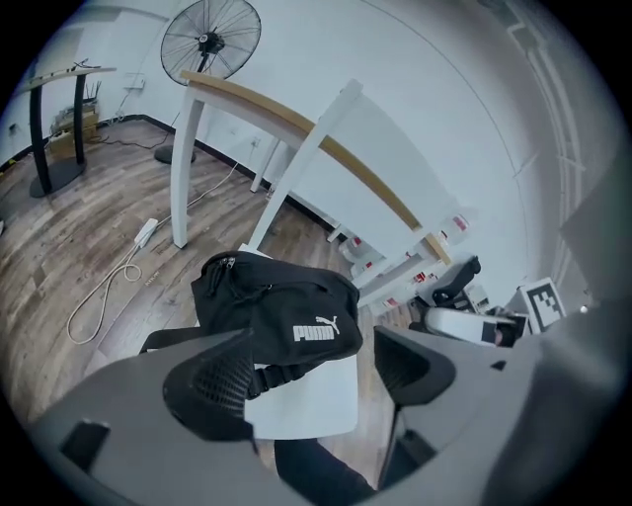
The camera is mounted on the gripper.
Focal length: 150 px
[request] how much deeper in the frame is pixel <302, 230> than pixel <219, 236>
In cm, please. Tell me briefly.
[reply] Around 58.1 centimeters deeper.
[request] In this picture, how far from the camera is pixel <212, 246> in cm? Answer in a sentence.
[reply] That's 78.2 centimeters.
[request] Which one is closer to the lens, pixel <318, 247> or pixel <244, 271>, in this image? Answer in a sentence.
[reply] Pixel <244, 271> sits closer.
[request] Tell me the depth offset from pixel <227, 239> to pixel <415, 287>. In cm, please. Tell me briefly.
[reply] 22.0 centimeters, approximately.
[request] How far is pixel <227, 239> from pixel <244, 271> in cm? Tell me briefly.
[reply] Close to 79.3 centimeters.
